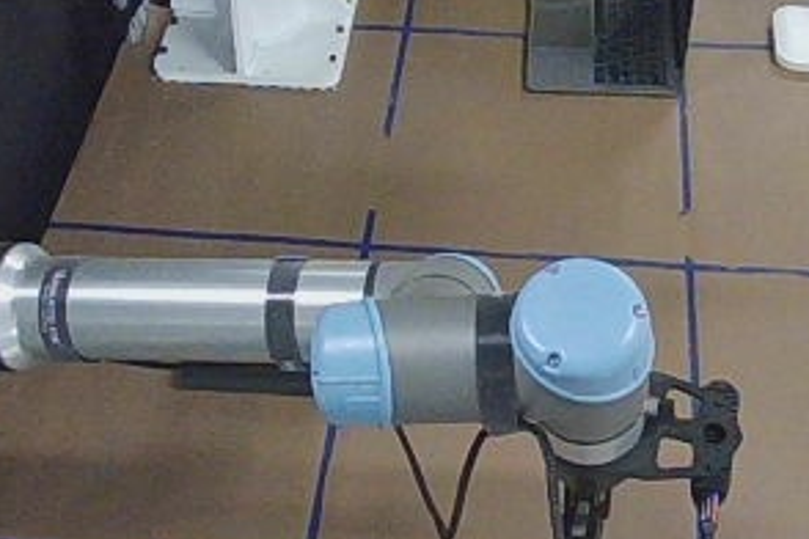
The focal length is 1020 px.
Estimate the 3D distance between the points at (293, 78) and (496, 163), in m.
0.318
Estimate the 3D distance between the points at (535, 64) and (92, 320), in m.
0.854
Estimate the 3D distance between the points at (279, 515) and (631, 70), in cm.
77.4
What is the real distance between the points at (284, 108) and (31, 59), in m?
0.357
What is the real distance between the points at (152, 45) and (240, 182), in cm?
29.9
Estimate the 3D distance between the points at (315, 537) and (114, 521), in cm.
21.1
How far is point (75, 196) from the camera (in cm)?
130.0
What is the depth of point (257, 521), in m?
1.054
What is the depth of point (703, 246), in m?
1.258
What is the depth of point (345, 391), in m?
0.576
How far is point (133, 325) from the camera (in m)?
0.713
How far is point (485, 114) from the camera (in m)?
1.390
